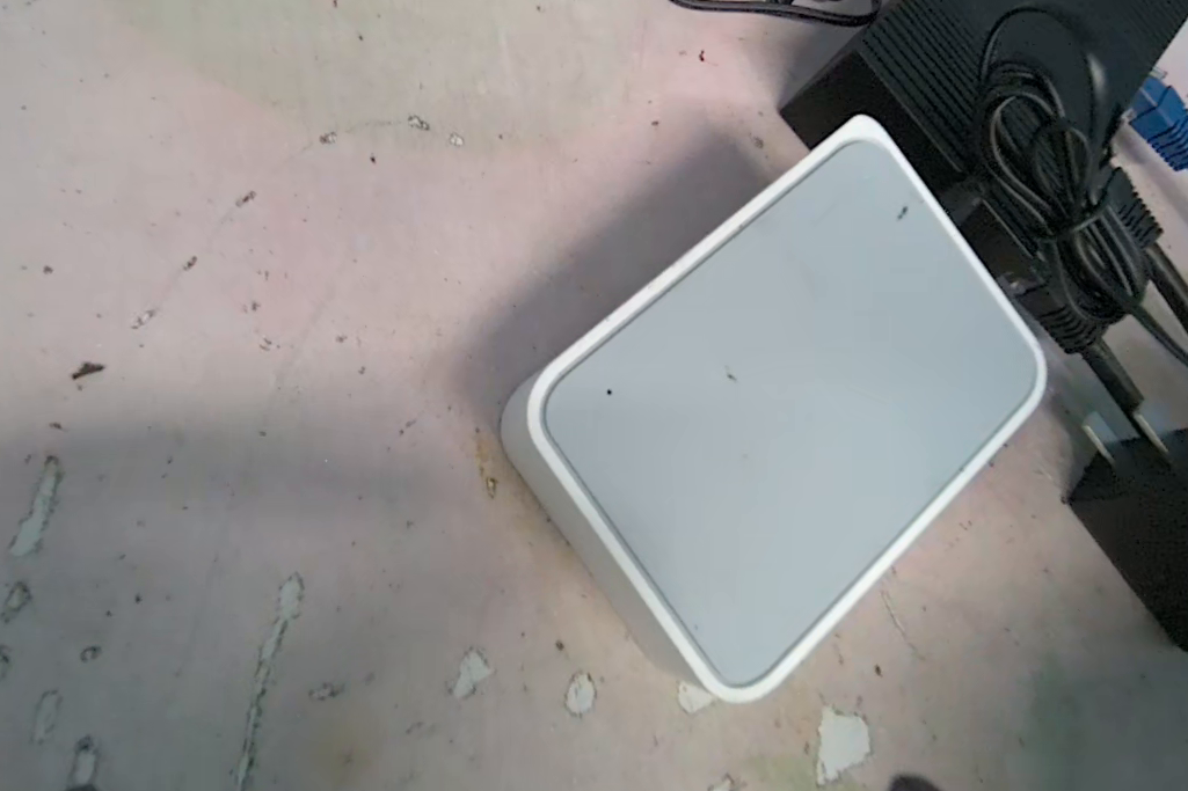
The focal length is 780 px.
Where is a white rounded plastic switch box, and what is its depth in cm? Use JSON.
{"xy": [753, 433], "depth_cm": 15.3}
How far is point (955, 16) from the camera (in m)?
0.21
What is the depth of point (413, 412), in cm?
16.1
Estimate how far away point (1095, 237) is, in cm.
17.8
